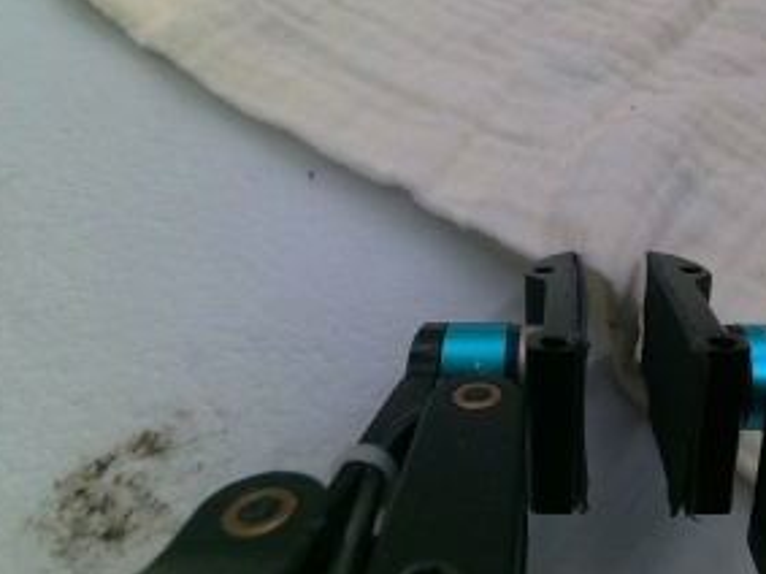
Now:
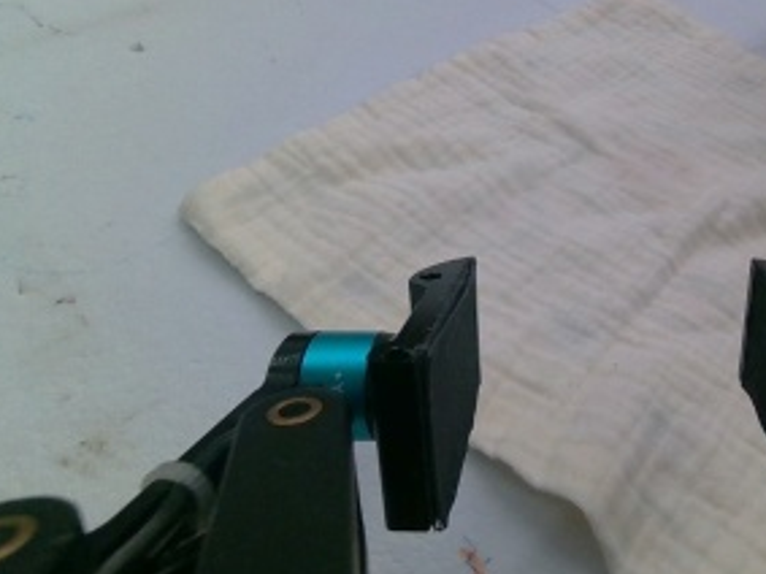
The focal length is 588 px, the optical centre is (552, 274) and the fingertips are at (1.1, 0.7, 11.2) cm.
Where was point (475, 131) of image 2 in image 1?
out of view
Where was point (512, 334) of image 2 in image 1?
[489, 82]
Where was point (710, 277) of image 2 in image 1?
[764, 7]
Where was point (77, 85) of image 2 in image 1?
out of view
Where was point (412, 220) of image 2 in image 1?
out of view
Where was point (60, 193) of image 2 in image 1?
out of view
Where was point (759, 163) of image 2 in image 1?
out of view
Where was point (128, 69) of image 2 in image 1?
out of view
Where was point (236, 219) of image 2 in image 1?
out of view
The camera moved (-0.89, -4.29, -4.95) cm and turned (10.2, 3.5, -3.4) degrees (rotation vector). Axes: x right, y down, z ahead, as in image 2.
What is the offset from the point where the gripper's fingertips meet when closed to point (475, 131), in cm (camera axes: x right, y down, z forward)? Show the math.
Same point in image 1: out of view, so can't triangulate
Estimated depth ≈ 26.7 cm
Right of the camera = (x - centre x) * depth / focal length = (475 - 552) * 26.7 / 588 = -3.5 cm
Down from the camera = (y - centre y) * depth / focal length = (131 - 274) * 26.7 / 588 = -6.5 cm
From the fingertips = (right, down, depth) - fingertips = (-3.5, -6.5, 26.7) - (1.1, 0.7, 11.2) = (-4.6, -7.2, 15.5) cm
If I closed now, would that point be between the fingertips? no
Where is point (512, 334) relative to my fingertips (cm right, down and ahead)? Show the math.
Same point in image 1: (489, 82)
Lens distortion: small
Without the rotation = (489, 82) rotated by (-10.2, -3.5, 3.4) degrees = (464, 187)
Shift in y = 187 - 334 = -147 px
Pixels from centre = 187 - 274 = -87 px
Depth = (focal length * move down - pixels from centre * move ahead) / shift = (588 * (-4.29) - (-87) * (-4.95)) / (-147) = (-2522.52 - 430.65) / (-147) = -2953.17 / (-147) = 20.1 cm
Right of the camera = (x - centre x) * depth / focal length = (512 - 552) * 20.1 / 588 = -1.4 cm
Down from the camera = (y - centre y) * depth / focal length = (334 - 274) * 20.1 / 588 = 2.1 cm
From the fingertips = (right, down, depth) - fingertips = (-1.4, 2.1, 20.1) - (1.1, 0.7, 11.2) = (-2.5, 1.4, 8.9) cm
If I closed now, would that point be between the fingertips? no
